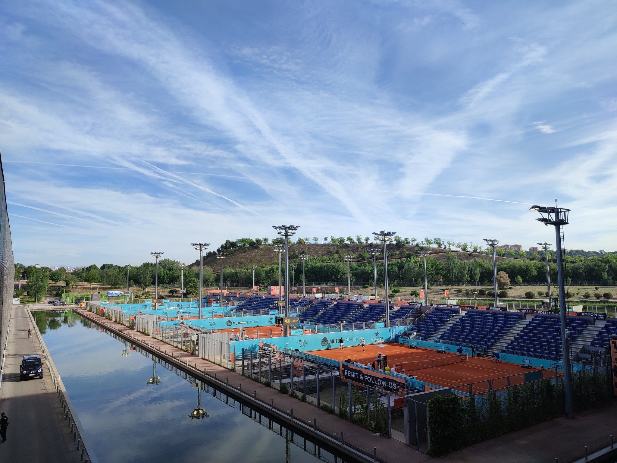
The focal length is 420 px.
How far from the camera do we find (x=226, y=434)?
19906 mm

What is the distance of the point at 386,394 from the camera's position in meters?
20.2

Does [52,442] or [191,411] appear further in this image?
[191,411]

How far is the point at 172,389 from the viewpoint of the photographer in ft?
92.2

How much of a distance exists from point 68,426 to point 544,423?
71.4 feet

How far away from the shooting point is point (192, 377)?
31.4m

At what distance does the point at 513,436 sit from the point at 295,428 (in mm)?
9541

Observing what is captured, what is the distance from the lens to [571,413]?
20.0m

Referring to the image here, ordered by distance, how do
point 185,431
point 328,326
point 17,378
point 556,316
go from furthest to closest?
point 328,326, point 556,316, point 17,378, point 185,431

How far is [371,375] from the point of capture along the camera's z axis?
885 inches

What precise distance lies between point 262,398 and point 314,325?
1076 inches

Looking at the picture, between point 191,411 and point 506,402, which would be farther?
point 191,411

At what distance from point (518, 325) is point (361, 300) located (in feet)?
87.7

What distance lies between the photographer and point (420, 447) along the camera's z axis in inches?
667

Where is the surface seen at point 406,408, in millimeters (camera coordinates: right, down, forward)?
(4117, 7421, 17578)

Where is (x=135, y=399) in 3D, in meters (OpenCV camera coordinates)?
(-10.67, 10.37, 25.94)

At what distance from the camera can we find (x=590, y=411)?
68.9ft

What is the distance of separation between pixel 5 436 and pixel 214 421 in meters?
8.95

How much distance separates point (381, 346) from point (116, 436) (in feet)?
105

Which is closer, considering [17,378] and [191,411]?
[191,411]

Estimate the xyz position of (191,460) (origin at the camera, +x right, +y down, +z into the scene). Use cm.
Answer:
(-476, 929, 1708)

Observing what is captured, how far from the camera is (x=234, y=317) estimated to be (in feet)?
192

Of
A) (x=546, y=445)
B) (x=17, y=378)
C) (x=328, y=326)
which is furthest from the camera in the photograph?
(x=328, y=326)
